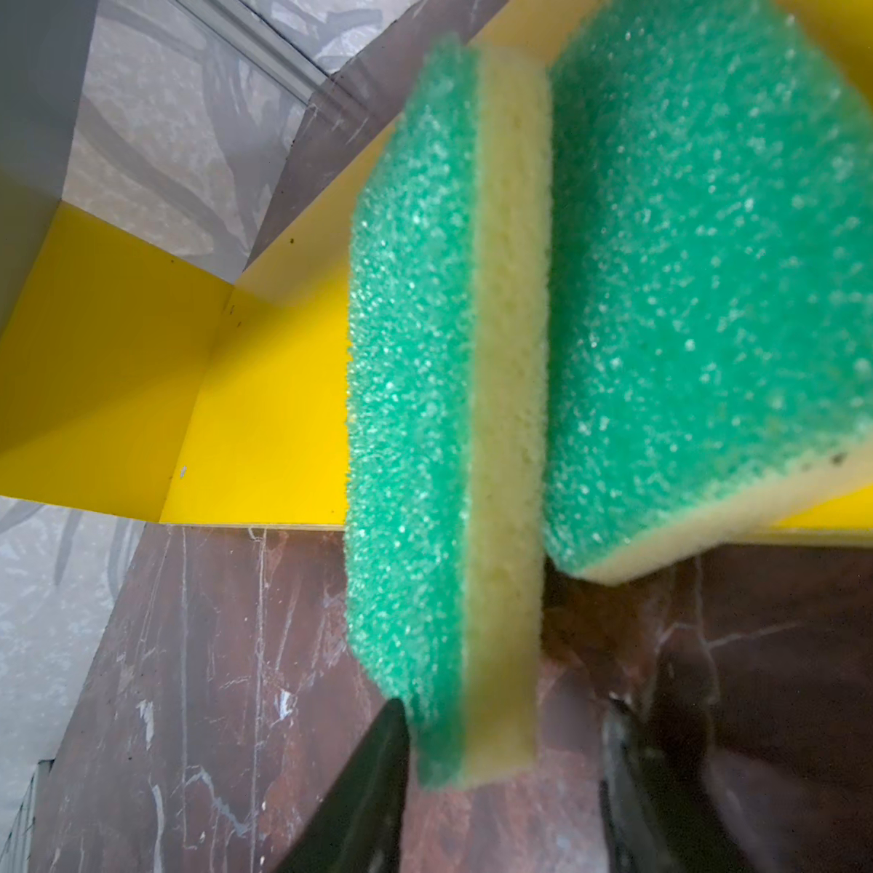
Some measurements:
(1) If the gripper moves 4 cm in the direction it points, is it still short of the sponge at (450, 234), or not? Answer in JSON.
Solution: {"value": false}
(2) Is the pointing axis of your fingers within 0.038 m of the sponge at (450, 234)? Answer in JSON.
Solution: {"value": false}
